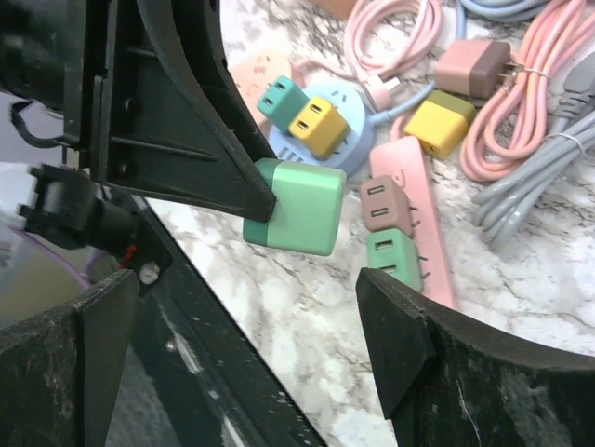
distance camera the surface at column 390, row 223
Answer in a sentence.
The distance between the lens and the surface at column 390, row 223 is 28.7 cm.
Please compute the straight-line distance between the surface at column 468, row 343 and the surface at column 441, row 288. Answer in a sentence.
Going straight from the surface at column 468, row 343 to the surface at column 441, row 288 covers 23.3 cm.
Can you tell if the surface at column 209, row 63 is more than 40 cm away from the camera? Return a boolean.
False
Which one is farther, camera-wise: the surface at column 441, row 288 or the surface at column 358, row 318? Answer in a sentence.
Ranking the surface at column 441, row 288 and the surface at column 358, row 318 by depth, the farther comes out as the surface at column 358, row 318.
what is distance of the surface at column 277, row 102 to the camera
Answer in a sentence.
Looking through the camera, the surface at column 277, row 102 is about 37.7 cm away.
